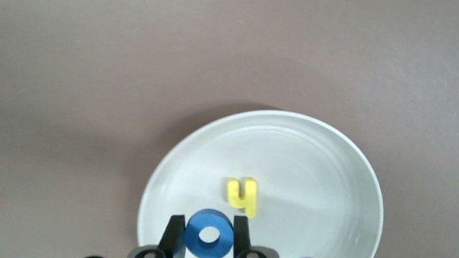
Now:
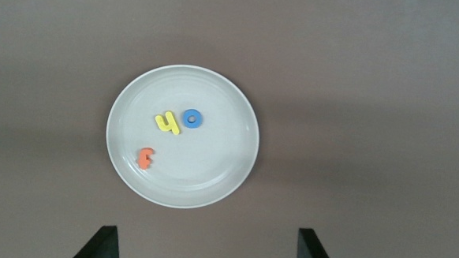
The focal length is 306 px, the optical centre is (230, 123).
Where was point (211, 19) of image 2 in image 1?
[357, 55]
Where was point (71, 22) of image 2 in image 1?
out of view
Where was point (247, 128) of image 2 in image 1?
[358, 229]
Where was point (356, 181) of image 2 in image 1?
out of view
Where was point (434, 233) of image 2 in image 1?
out of view
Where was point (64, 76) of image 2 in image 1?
[98, 80]
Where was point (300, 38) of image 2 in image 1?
out of view
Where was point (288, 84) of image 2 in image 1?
[429, 177]
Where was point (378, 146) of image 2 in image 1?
out of view
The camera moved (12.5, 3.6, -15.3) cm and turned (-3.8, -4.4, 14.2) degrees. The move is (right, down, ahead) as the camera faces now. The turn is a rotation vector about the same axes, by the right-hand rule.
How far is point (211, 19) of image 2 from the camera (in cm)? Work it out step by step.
Same point in image 1: (357, 55)
Lens distortion: small
With the camera's turn undone = (357, 55) rotated by (3.8, 4.4, -14.2) degrees = (364, -3)
Disparity in x = 364 - 211 = 153 px
Pixels from centre = 364 - 230 = 134 px
Depth = (focal length * move right - pixels from centre * move ahead) / disparity = (306 * 12.5 - 134 * (-15.3)) / 153 = (3825 - (-2050.2)) / 153 = 5875.2 / 153 = 38.4 cm
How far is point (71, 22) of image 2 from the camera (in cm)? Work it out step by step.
Same point in image 1: out of view, so can't triangulate
Estimated depth: about 37.8 cm
